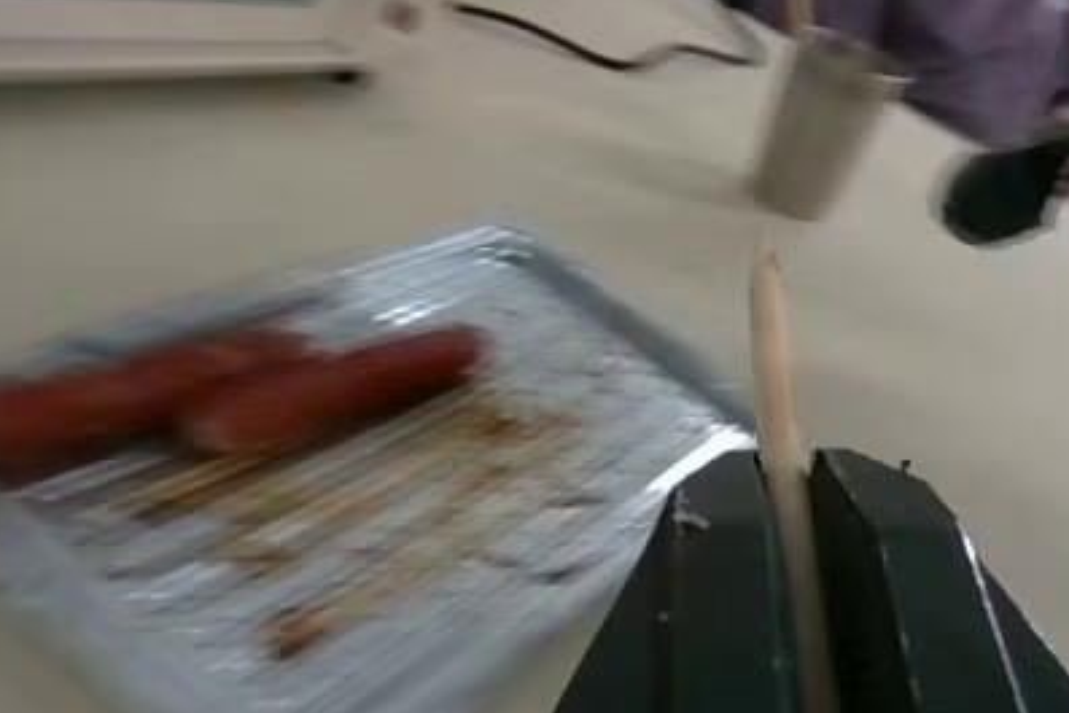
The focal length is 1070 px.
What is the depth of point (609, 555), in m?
0.282
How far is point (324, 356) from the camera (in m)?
0.282
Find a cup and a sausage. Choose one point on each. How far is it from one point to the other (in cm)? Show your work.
Cup: at (838, 82), depth ~ 50.9 cm
Sausage: at (284, 410), depth ~ 26.5 cm
Offset in the image plane ~ 23.6 cm
Depth offset = 50.9 - 26.5 = 24.4 cm
Distance = sqrt(offset in the image plane**2 + depth offset**2) = sqrt(23.6**2 + 24.4**2) = 33.9 cm
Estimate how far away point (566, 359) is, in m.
0.352
